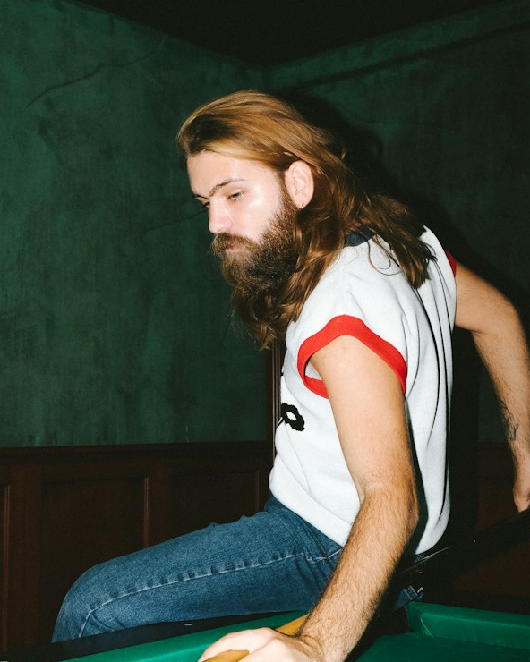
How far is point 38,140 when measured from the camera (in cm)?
407

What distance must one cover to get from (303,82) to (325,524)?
3.43 meters

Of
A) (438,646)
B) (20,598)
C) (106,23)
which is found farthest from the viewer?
(106,23)

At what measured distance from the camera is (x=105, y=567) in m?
1.95

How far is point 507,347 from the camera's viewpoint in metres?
2.32

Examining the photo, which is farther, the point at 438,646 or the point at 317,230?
the point at 317,230

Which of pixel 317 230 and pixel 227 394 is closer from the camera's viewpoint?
pixel 317 230

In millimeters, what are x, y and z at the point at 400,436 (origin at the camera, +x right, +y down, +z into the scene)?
(219, 170, 1508)

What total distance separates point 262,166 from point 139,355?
253 cm

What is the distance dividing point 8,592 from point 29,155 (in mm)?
1818

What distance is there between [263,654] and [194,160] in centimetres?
118

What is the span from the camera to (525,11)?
415 centimetres

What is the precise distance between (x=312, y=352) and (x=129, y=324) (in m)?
2.85

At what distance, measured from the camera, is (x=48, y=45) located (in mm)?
4124

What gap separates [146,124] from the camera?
4512 millimetres

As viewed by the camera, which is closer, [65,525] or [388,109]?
[65,525]

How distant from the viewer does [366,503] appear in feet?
4.79

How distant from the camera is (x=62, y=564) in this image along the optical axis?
12.5 feet

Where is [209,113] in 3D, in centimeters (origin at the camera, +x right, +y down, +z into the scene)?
(-12, -47, 205)

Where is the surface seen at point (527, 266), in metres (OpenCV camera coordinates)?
(1.15, -0.28, 4.10)

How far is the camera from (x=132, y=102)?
4.46 metres

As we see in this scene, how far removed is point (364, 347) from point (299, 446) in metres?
0.49

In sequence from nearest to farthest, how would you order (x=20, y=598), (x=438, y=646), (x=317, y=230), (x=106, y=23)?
(x=438, y=646), (x=317, y=230), (x=20, y=598), (x=106, y=23)
